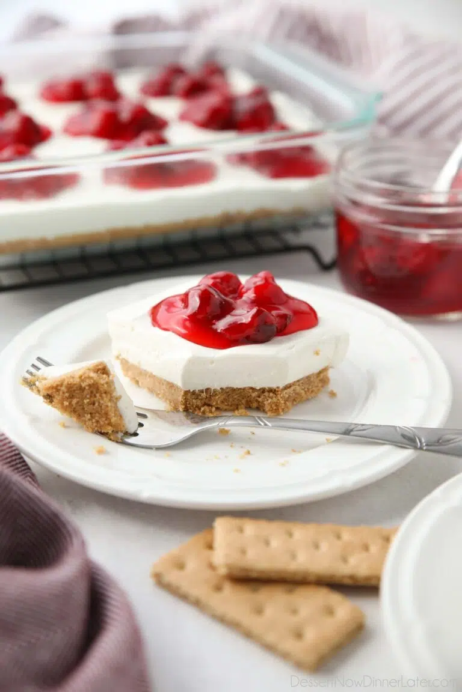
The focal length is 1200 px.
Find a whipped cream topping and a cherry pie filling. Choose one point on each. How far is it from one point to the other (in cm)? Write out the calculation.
Whipped cream topping: pixel (222, 362), depth ≈ 41.9 cm
Cherry pie filling: pixel (233, 311), depth ≈ 42.7 cm
Difference across the image ≈ 1.8 cm
Depth difference = 42.7 - 41.9 = 0.8 cm
Total distance = √(difference across the image² + depth difference²) = √(1.8² + 0.8²) = 2.0 cm
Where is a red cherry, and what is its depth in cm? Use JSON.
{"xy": [248, 326], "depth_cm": 41.9}
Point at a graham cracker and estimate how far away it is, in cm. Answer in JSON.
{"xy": [261, 605], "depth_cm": 34.1}
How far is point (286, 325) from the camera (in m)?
0.428
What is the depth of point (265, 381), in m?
0.424
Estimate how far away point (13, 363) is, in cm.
44.1
